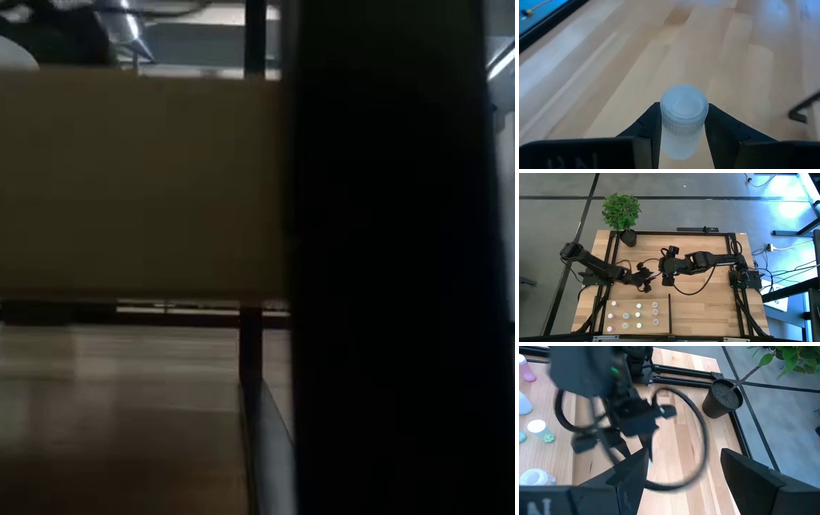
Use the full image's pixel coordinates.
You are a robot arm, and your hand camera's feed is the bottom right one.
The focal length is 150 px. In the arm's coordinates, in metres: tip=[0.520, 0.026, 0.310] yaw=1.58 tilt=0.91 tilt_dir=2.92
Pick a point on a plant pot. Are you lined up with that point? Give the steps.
Plant pot: pixel (721, 397)
Where the gripper would land if lowered straight down: (638, 497)
Gap right in the picture ≈ 0.233 m
Gap up in the picture ≈ 0.310 m
Picture right, in the arm's axes = (cos(yaw), sin(yaw)) = (cos(1.58), sin(1.58)) = (-0.009, 1.000)
Picture up, in the arm's axes = (-sin(yaw), cos(yaw)) = (-1.000, -0.009)
Move = gap right × picture right + gap up × picture up = 0.233 × (-0.009, 1.000) + 0.310 × (-1.000, -0.009) = (-0.312, 0.230) m
Target = tip + move = (0.520, 0.026) + (-0.312, 0.230) = (0.208, 0.256) m
Distance to move = √((-0.312)² + 0.230²) = 0.388 m
Lined up (within 0.02 m)? 0.388 ≥ 0.02, so no
